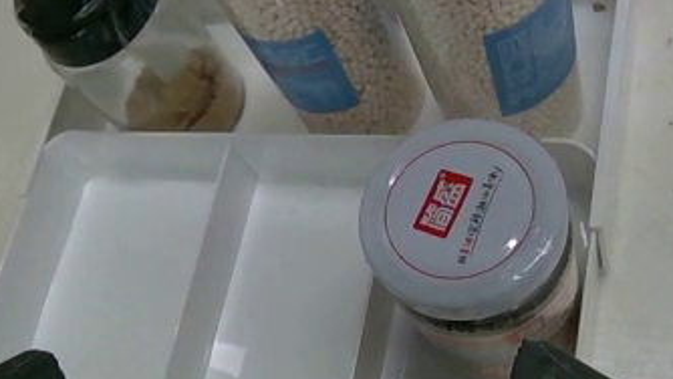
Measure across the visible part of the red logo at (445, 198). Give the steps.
Actual size ≈ 2.0 cm
Opposite edges: (428, 232), (457, 175)
Size in pixels = √((457 - 428)² + (232 - 175)²) = 64 px
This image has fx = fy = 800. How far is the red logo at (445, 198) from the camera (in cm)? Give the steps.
Depth = focal length · actual size / size in pixels = 800 · 2.0 / 64 = 25.0 cm
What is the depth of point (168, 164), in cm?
39.3
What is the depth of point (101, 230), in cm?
40.5
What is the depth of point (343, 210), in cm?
35.9
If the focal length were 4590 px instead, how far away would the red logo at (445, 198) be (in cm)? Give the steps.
Depth = focal length · actual size / size in pixels = 4590 · 2.0 / 64 = 143.4 cm
